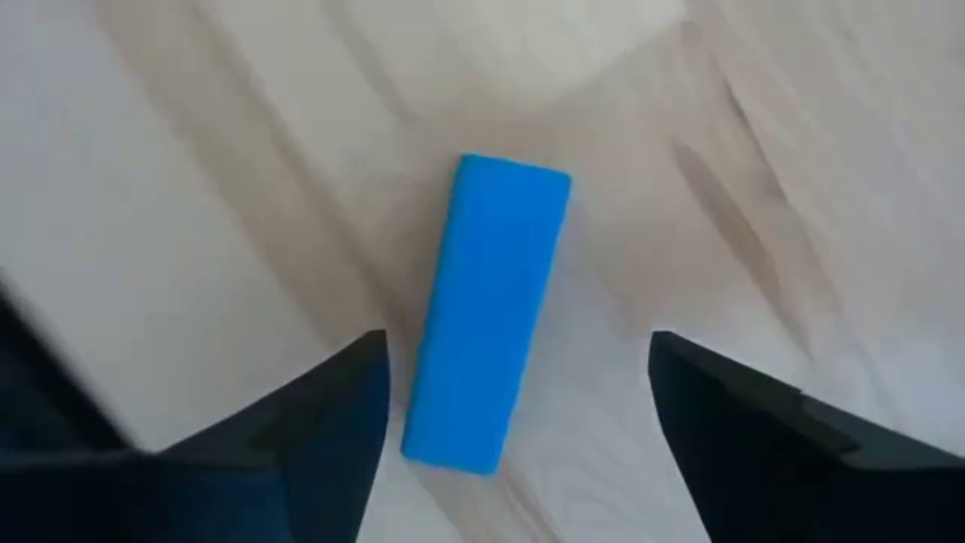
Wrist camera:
In this picture, how far from the camera is the blue block at (490, 308), in m? A rough figure will do.
0.10
